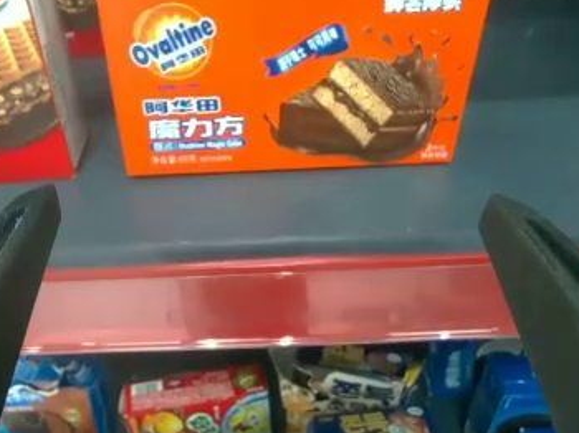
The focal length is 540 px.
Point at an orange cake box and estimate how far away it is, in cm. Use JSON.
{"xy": [290, 53], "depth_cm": 25.1}
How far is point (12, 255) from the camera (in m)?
0.100
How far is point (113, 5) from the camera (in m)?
0.237
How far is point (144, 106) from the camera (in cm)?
26.8
